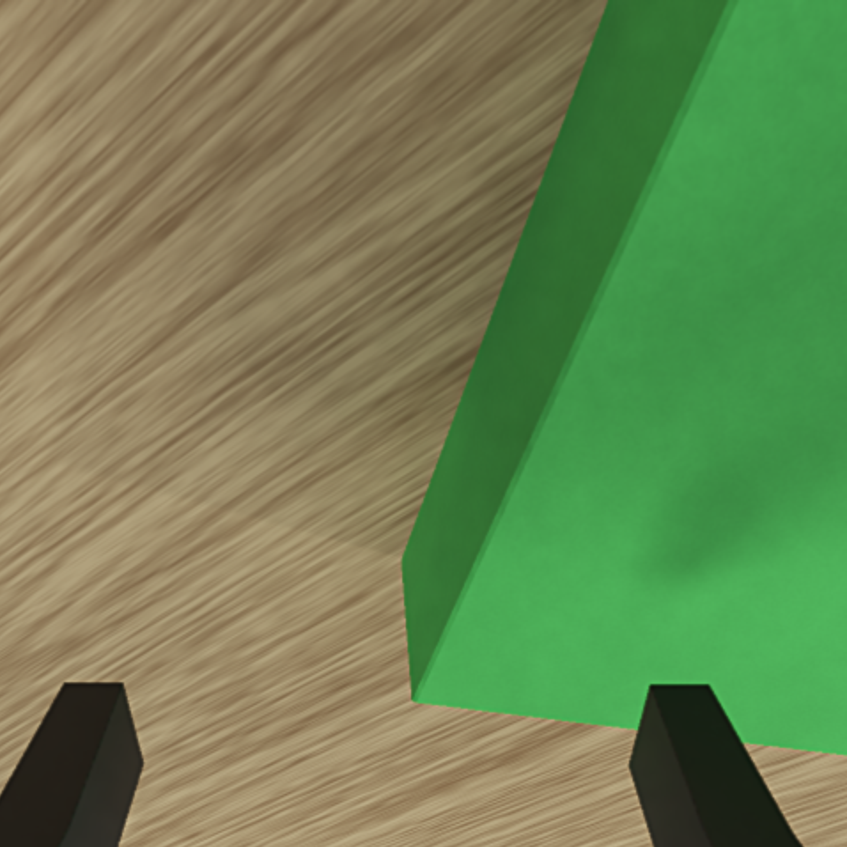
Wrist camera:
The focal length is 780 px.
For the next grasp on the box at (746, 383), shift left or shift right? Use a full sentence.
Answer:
Compared with the jaws, the box is off to the right.
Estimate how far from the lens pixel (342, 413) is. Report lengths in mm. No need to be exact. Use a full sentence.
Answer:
The distance from the camera to pixel (342, 413) comes out to 178 mm.
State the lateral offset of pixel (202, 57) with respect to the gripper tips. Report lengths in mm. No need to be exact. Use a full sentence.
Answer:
Measured left/right from the fingertips, pixel (202, 57) sits 31 mm to the left.
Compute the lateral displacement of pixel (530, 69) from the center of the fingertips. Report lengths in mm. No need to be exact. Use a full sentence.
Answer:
To line the gripper up with pixel (530, 69), it needs to move 25 mm to the right.
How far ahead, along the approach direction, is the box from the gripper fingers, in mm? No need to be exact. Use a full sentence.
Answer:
The fingertips would draw level with the box after a forward move of 27 mm.
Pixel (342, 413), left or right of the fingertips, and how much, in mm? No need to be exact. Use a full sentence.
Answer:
The lateral offset of pixel (342, 413) from the gripper fingertips is 10 mm to the left.
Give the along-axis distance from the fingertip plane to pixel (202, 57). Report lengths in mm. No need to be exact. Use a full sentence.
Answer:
The approach depth from the fingertips to pixel (202, 57) is about 65 mm.
